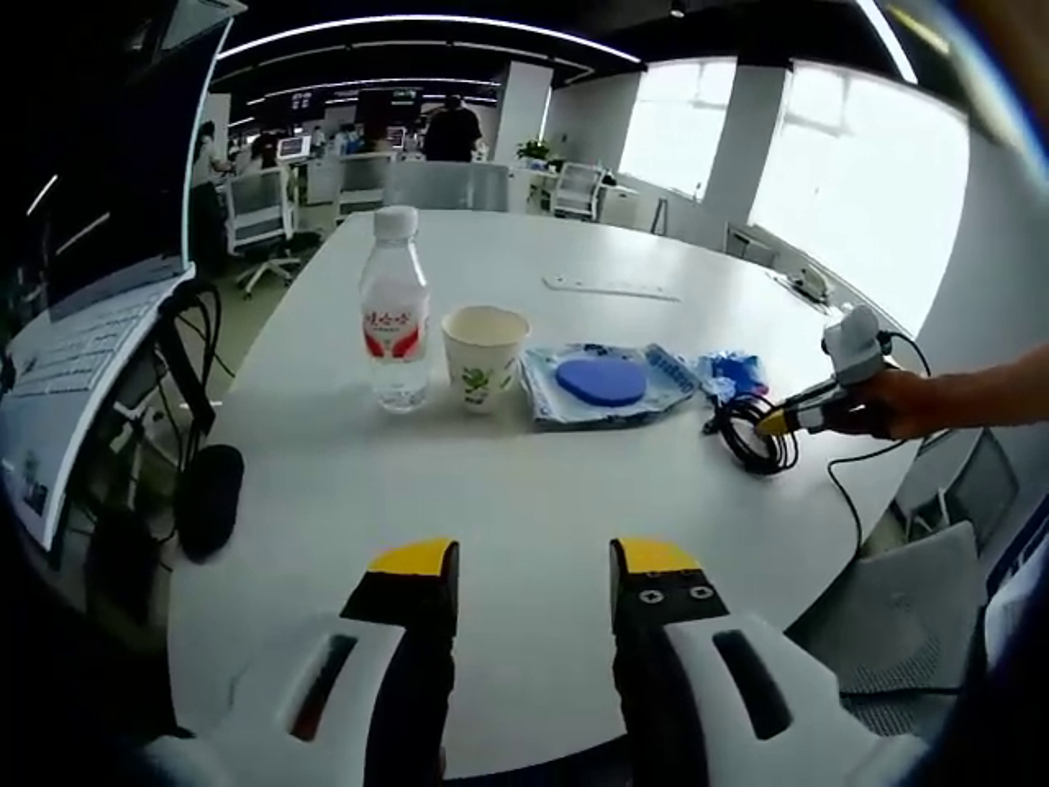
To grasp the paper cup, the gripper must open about 5.7 cm.
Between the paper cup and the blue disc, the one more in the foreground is the paper cup.
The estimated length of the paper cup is 9.5 cm.
